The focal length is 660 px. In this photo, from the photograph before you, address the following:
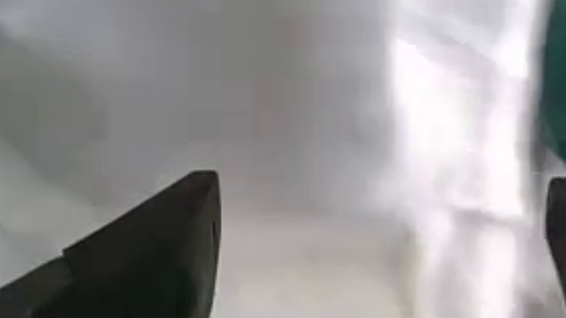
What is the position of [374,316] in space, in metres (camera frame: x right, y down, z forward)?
(0.030, 0.051, 0.220)

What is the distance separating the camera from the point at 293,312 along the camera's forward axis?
0.724 ft

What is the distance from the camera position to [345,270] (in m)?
0.223

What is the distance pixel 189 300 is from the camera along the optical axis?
3.60 inches

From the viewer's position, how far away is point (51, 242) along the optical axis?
226 mm

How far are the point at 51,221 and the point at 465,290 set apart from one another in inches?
5.45

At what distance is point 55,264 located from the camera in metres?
0.076

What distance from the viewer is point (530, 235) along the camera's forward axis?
0.252 m

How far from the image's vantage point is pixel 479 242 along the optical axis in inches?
8.86

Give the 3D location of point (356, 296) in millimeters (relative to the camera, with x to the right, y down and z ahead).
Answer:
(25, 45, 222)

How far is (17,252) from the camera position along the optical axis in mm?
230

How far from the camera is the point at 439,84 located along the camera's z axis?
0.789ft

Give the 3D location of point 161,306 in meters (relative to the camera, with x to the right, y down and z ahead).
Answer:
(-0.014, 0.017, 0.081)
